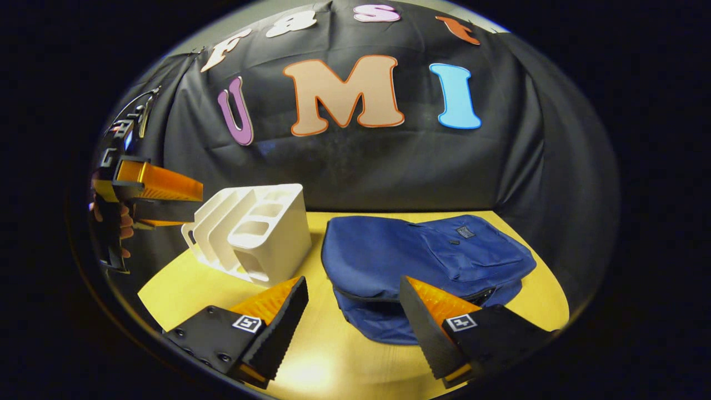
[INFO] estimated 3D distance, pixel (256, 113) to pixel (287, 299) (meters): 0.668
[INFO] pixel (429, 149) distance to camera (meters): 0.542
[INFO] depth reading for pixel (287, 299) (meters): 0.095
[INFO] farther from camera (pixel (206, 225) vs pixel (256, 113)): pixel (256, 113)
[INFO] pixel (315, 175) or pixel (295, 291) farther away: pixel (315, 175)
